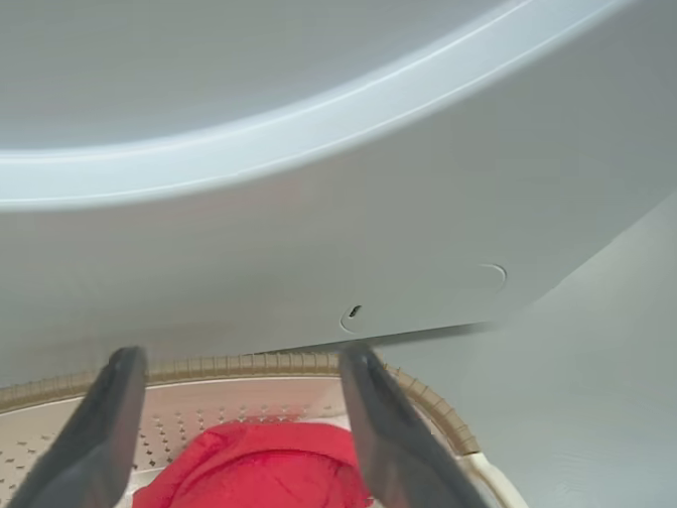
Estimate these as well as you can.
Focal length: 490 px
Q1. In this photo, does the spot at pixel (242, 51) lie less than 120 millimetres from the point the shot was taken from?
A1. nope

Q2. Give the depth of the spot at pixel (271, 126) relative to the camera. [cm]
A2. 16.7

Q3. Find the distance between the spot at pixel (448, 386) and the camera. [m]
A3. 0.433

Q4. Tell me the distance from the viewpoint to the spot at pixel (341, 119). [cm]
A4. 16.6

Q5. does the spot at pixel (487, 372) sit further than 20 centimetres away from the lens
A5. yep

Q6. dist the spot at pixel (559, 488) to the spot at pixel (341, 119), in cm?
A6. 39.7

